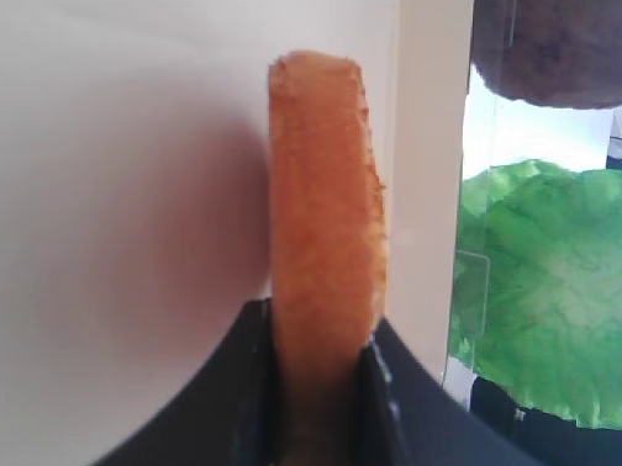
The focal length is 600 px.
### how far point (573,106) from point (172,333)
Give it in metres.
0.167m

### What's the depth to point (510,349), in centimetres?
29.4cm

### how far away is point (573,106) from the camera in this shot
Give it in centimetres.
22.6cm

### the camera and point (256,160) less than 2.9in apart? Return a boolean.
False

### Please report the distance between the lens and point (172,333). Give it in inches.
6.2in

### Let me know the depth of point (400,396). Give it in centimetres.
8.3cm

